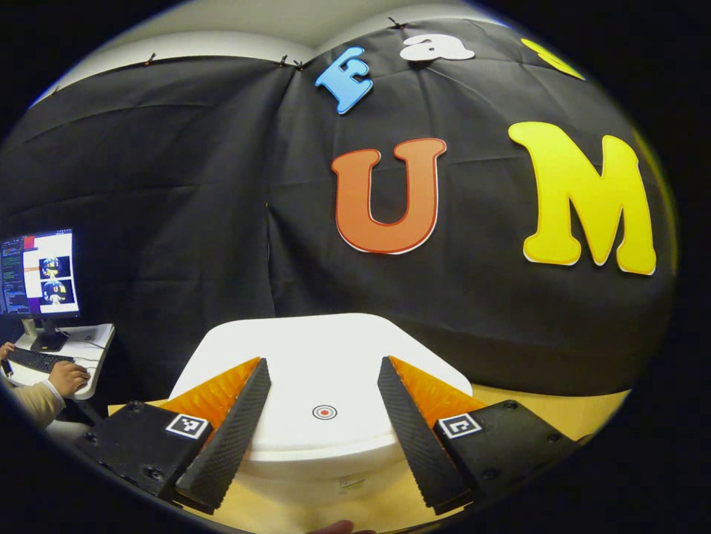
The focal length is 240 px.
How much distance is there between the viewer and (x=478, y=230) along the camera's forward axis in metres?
0.391

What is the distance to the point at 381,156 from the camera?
0.500m

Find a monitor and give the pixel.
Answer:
(35, 273)

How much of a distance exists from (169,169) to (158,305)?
53.7 cm

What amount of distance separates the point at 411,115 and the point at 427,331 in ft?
1.821

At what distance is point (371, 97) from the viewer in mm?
494

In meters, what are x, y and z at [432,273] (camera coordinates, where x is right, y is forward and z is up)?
(0.156, 0.457, -0.013)

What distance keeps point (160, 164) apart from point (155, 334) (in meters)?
0.696

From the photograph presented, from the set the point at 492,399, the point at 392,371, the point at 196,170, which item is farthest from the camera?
the point at 196,170

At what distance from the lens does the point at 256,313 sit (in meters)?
0.718

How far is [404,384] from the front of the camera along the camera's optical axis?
0.112m

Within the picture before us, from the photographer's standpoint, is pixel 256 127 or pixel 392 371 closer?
pixel 392 371

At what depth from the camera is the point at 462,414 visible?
2.74 inches

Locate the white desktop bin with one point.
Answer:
(321, 452)

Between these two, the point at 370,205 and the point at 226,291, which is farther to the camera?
the point at 226,291

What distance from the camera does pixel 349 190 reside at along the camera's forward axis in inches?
21.83

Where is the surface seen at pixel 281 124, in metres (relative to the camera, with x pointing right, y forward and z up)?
(-0.243, 0.659, 0.572)

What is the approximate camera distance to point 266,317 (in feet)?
2.393

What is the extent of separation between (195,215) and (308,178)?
0.383 metres
